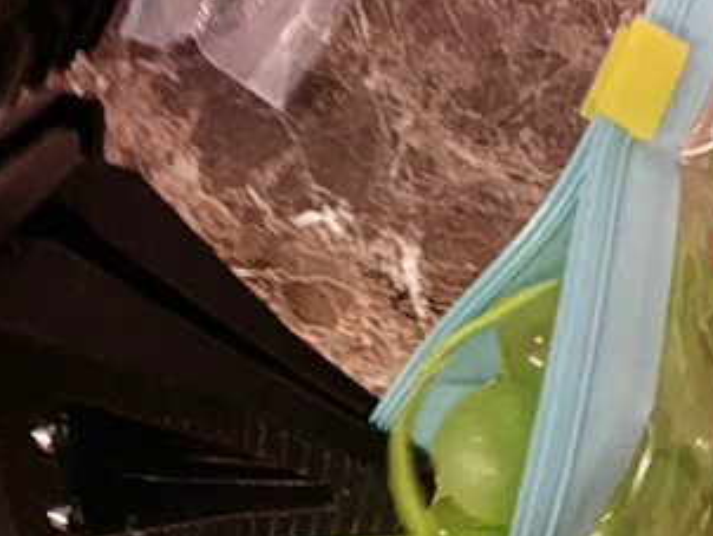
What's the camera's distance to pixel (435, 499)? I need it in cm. Roughly 12.6 cm.
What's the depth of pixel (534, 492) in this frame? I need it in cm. Roughly 9.0 cm.
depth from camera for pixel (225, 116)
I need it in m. Roughly 0.358 m.
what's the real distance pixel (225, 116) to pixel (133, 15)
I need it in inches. Roughly 4.3 in.
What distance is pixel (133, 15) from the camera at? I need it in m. Roughly 0.416 m.
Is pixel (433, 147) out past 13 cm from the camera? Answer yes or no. Yes.
